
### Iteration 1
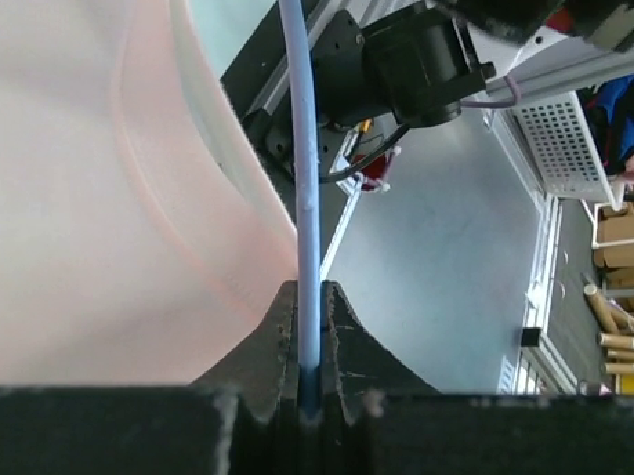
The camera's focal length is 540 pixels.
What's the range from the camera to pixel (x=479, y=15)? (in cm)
9.9
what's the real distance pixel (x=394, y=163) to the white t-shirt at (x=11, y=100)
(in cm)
38.5
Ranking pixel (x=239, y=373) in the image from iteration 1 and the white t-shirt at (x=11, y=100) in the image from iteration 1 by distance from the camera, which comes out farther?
white t-shirt at (x=11, y=100) in the image from iteration 1
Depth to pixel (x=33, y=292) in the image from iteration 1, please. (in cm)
24.1

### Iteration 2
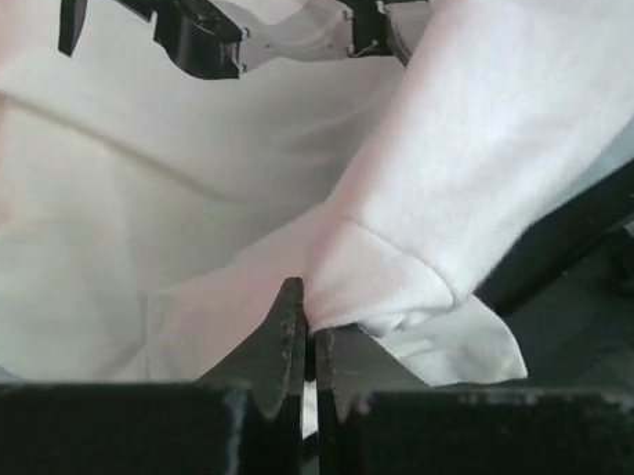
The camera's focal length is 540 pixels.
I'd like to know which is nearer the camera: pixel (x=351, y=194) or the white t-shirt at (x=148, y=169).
pixel (x=351, y=194)
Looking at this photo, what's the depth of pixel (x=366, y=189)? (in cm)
13.3
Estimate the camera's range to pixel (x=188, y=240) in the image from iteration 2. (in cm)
27.5
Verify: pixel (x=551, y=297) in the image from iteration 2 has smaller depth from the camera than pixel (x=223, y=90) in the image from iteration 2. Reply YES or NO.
NO
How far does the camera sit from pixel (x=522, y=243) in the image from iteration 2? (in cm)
38.2
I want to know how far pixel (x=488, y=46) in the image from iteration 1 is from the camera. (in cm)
37.3
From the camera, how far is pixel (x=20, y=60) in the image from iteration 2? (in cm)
22.3
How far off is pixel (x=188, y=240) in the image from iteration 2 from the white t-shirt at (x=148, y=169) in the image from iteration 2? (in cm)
4.1
